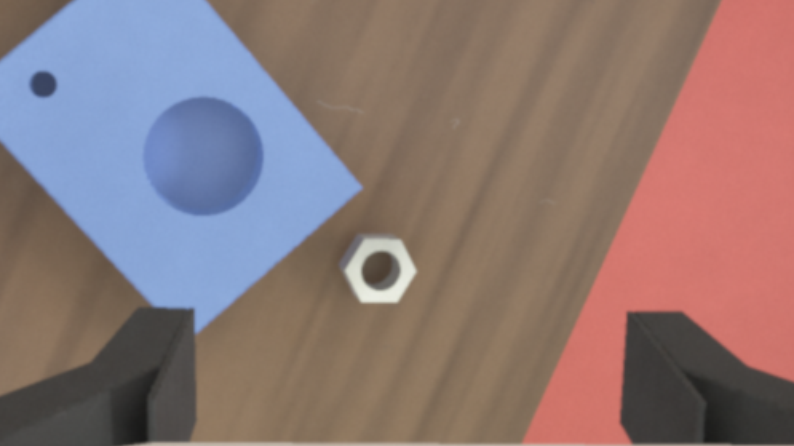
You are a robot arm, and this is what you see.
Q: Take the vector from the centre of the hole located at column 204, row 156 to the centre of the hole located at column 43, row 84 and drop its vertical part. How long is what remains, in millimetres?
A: Roughly 32 millimeters
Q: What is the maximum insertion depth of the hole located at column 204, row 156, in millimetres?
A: Roughly 10 millimeters
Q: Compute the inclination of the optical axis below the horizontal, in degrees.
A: Roughly 73°
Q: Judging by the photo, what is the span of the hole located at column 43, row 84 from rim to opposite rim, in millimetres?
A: Roughly 5 millimeters
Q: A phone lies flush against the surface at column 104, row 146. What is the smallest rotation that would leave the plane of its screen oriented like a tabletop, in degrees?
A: Roughly 0°
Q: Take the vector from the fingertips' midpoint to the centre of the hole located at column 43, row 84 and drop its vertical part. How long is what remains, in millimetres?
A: Roughly 69 millimeters
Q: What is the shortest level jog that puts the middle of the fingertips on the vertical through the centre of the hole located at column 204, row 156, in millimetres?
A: Roughly 39 millimeters
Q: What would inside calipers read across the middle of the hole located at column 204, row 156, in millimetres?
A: Roughly 22 millimeters
